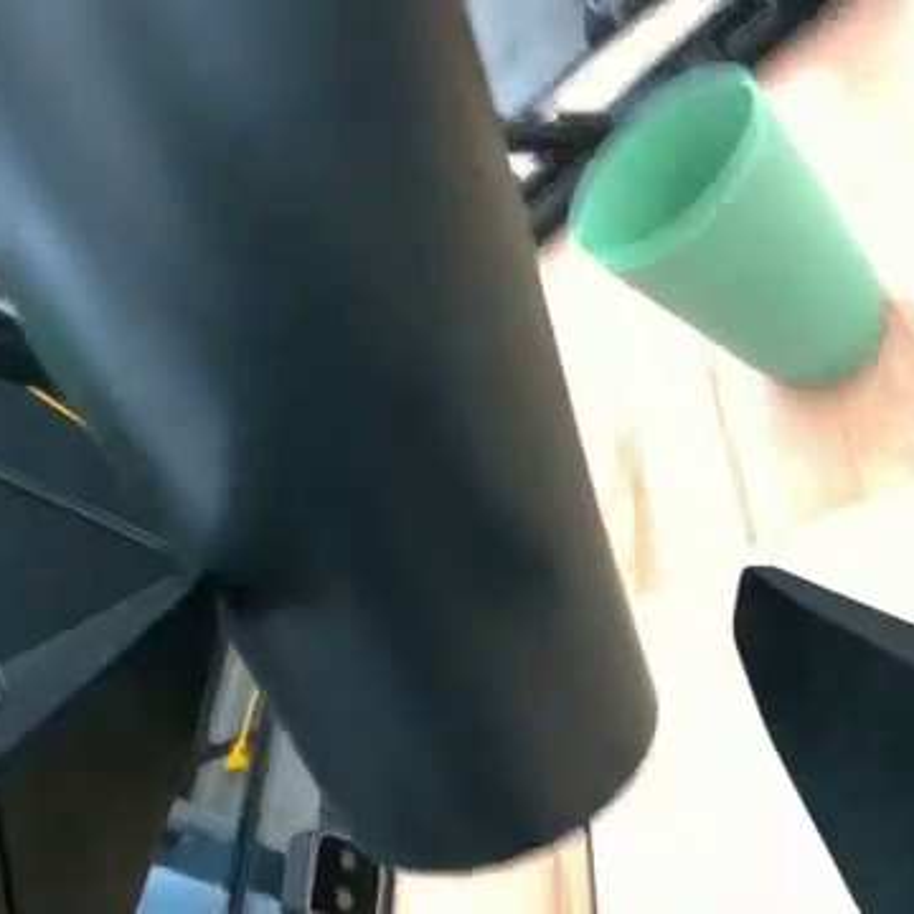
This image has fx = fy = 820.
Q1. wrist view, how much up or down to line the jaws with the tall black cup at <229, 181>, in cm? Count up as positive.
A1. 5

Q2. How far does the green cup at <704, 214> sit from the gripper fingertips, in cm?
A2. 22

Q3. hmm, the tall black cup at <229, 181>... left of my hand or right?
A3. left

